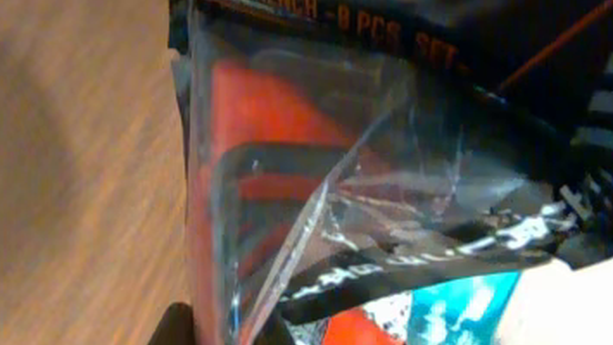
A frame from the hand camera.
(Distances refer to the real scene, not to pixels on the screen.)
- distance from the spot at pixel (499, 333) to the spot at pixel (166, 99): 0.153 meters
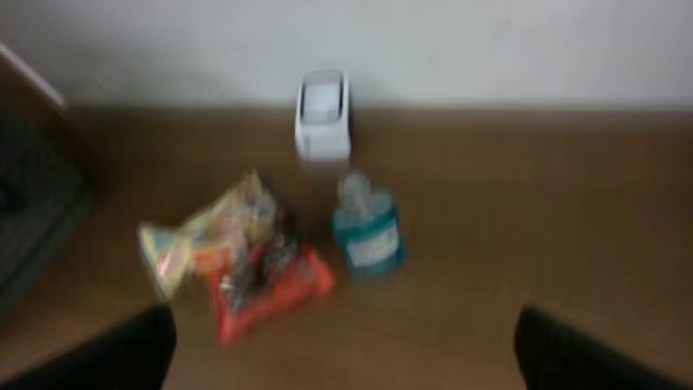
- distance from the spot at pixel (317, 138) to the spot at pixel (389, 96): 0.173 meters
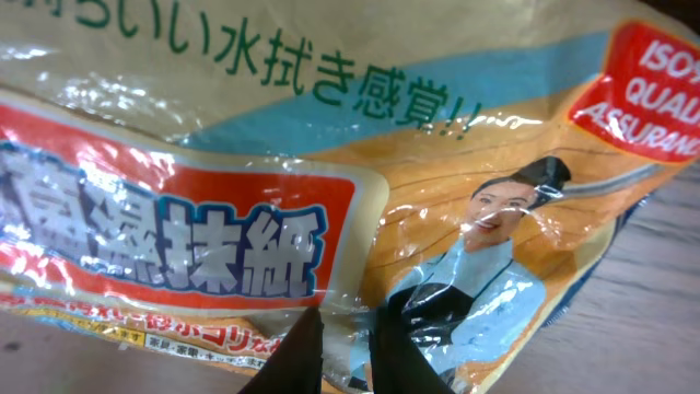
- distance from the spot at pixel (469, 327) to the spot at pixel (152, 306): 0.081 meters
